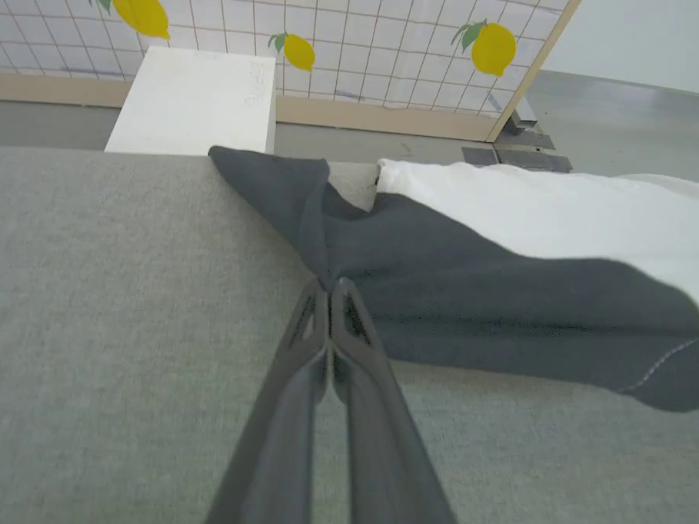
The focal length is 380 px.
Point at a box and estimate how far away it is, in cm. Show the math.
Location: (193, 101)
Endpoints: (126, 99), (275, 104)
Span in pixels = √((275 − 126)² + (104 − 99)²) = 149 px
Real span ≈ 22.4 cm
Depth = focal length × real span / span in pixels = 380 × 22.4 / 149 = 57.1 cm
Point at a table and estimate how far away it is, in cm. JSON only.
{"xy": [16, 322], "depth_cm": 17.5}
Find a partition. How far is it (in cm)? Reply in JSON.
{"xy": [363, 54], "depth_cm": 63.3}
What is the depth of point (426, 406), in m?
0.171
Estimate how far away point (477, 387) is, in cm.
17.8
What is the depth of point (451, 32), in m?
0.599
